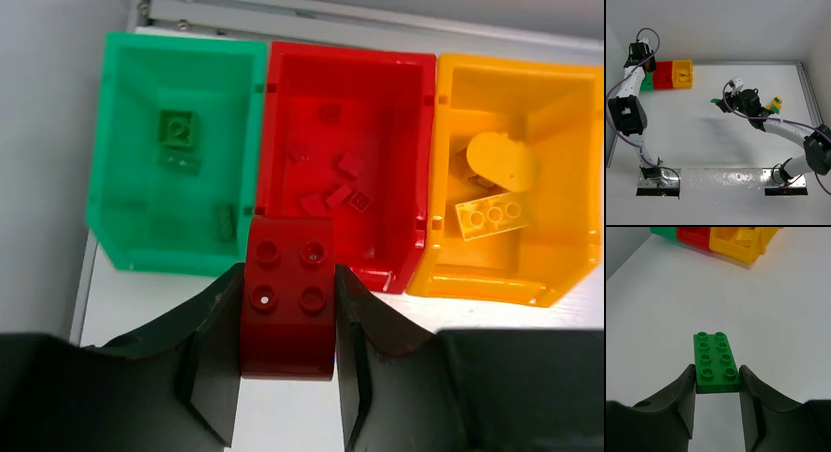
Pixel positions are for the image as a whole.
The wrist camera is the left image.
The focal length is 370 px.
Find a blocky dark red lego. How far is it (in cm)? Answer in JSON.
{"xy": [289, 292], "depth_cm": 12.3}
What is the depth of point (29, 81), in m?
0.31
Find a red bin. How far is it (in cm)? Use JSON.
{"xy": [345, 54], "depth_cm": 25.9}
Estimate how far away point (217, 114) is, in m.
0.34
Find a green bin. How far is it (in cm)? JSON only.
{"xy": [103, 187], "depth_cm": 26.4}
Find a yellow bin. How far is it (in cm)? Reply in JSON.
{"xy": [513, 283], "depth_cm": 28.4}
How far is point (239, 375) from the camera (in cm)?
12.2
